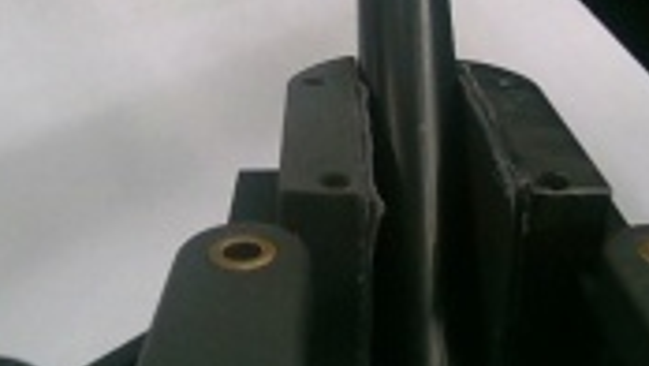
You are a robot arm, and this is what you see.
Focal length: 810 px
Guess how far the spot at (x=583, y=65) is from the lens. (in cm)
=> Around 42.4 cm.
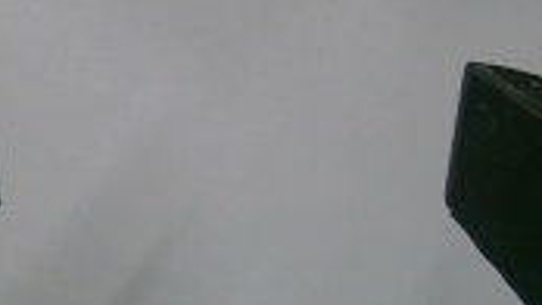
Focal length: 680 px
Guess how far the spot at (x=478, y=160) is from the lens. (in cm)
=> Around 10.2 cm.
